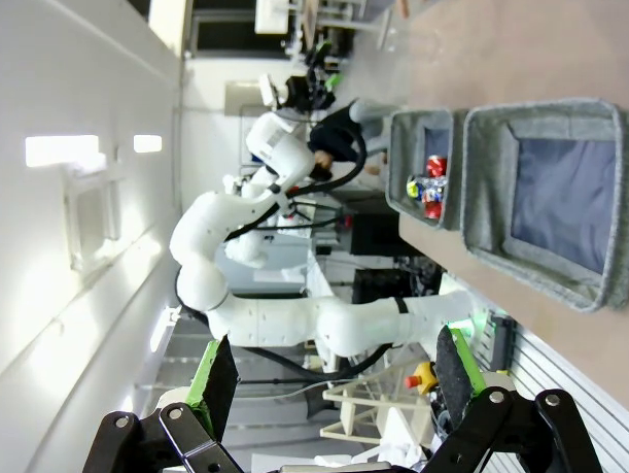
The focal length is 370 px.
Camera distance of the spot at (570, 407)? 0.08 m
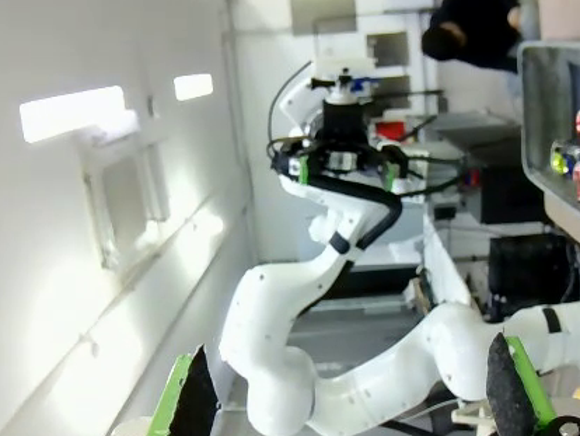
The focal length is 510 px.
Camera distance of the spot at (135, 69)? 3.25 m
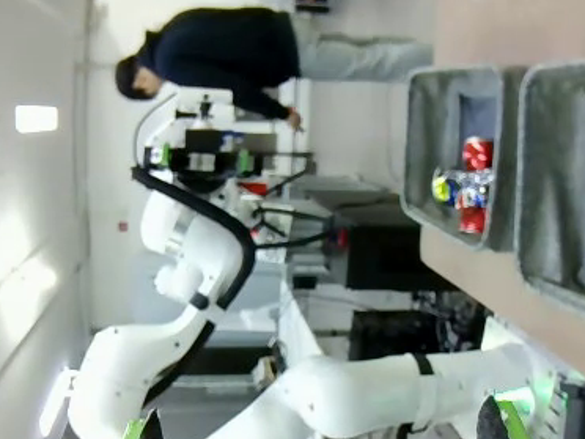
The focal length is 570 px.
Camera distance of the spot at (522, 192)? 0.55 m
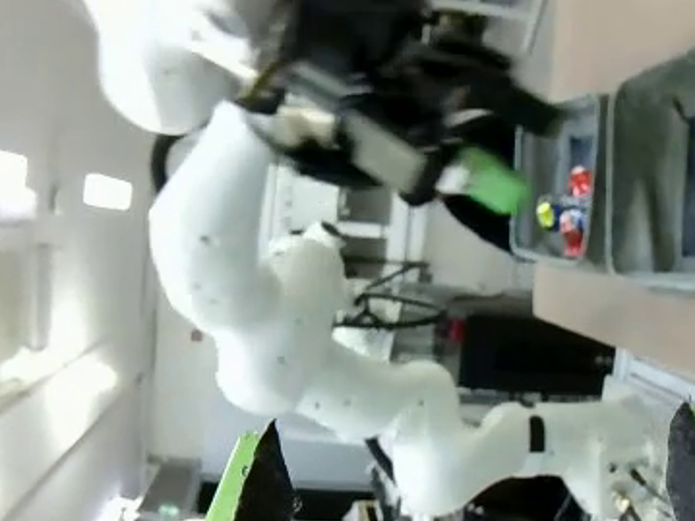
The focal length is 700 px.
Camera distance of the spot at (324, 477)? 5.76 m
